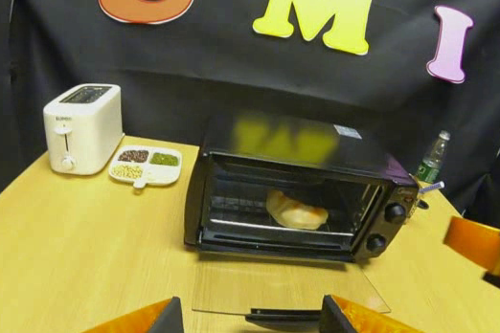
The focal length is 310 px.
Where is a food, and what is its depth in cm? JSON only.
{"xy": [295, 214], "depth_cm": 43.2}
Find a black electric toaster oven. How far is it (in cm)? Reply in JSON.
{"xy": [321, 166], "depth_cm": 38.3}
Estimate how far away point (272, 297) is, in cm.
39.7
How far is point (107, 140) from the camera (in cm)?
57.8
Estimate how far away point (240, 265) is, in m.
0.442
